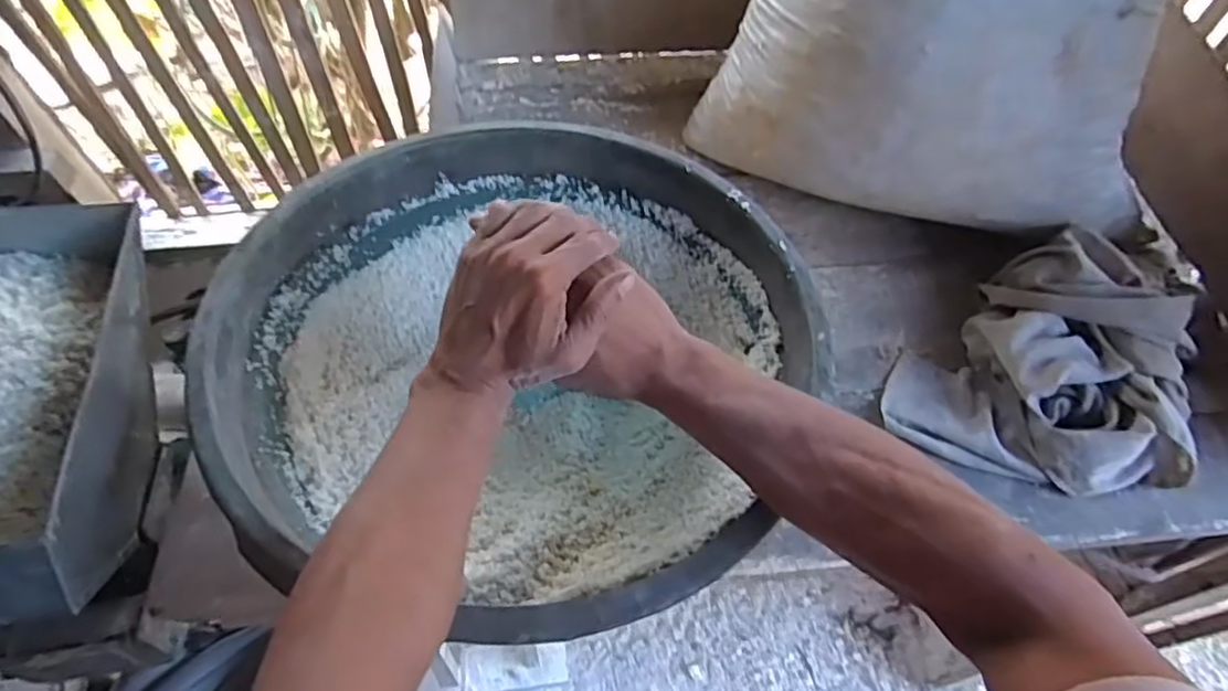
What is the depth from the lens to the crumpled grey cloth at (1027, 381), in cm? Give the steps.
Opposite edges: (882, 390), (1189, 392)
Physical size parallel to the image plane ~ 29.8 cm
Apparent size = sqrt((1189 - 882)**2 + (392 - 390)**2) = 307 px
Focal length ~ 690 px
Depth = focal length * physical size / apparent size = 690 * 29.8 / 307 = 67.0 cm
